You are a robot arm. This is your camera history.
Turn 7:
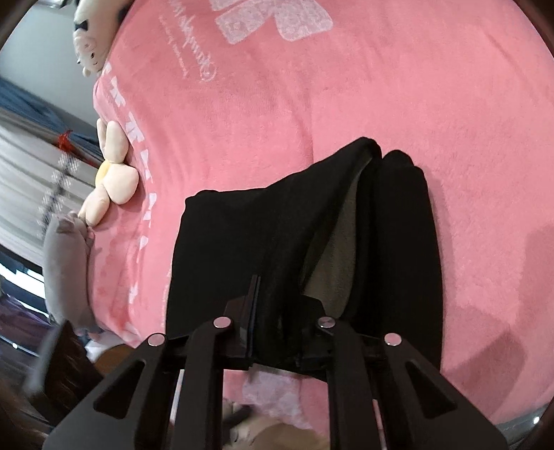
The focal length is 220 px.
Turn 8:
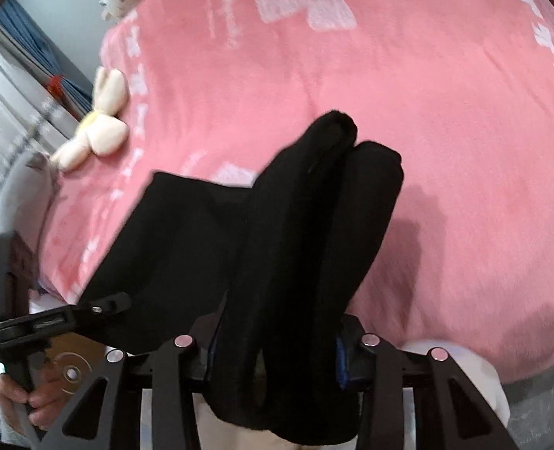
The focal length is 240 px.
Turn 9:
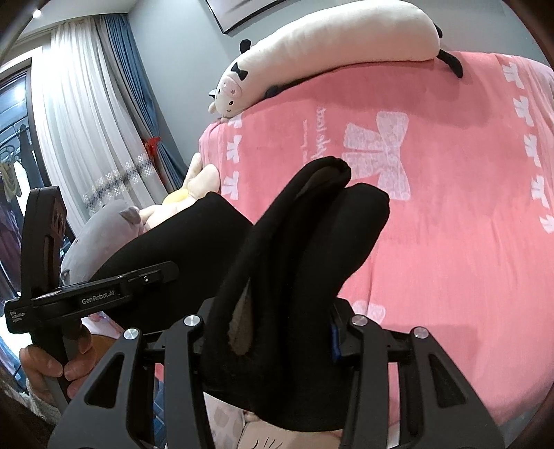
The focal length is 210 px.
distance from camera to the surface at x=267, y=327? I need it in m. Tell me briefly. 0.081 m, roughly.
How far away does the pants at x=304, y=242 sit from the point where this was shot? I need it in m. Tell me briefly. Maybe 0.100 m.
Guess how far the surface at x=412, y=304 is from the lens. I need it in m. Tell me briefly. Maybe 0.325 m.
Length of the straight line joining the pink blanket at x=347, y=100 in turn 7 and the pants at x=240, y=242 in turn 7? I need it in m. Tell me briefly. Best guess: 0.238 m.
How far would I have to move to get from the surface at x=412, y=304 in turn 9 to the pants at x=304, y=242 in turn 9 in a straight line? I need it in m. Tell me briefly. About 0.365 m.
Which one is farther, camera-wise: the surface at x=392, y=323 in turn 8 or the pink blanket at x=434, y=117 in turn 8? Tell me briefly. The farther one is the pink blanket at x=434, y=117 in turn 8.
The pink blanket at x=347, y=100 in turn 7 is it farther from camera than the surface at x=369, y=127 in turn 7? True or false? True
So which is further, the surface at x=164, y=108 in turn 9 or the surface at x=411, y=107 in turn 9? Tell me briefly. I'd go with the surface at x=164, y=108 in turn 9.
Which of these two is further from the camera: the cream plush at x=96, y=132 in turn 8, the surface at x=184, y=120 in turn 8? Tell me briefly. The cream plush at x=96, y=132 in turn 8 sits farther back.
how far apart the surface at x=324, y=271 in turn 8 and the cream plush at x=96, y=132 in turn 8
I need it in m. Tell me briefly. Around 0.901 m, point to point.
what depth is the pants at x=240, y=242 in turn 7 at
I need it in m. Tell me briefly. Depth: 0.225 m.
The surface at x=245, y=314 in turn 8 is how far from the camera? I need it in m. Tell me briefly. Maybe 0.075 m.
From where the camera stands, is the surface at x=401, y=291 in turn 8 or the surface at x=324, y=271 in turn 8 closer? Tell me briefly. The surface at x=324, y=271 in turn 8, I think.
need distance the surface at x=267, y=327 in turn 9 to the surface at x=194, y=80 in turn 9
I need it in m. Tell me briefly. Around 1.255 m, point to point.
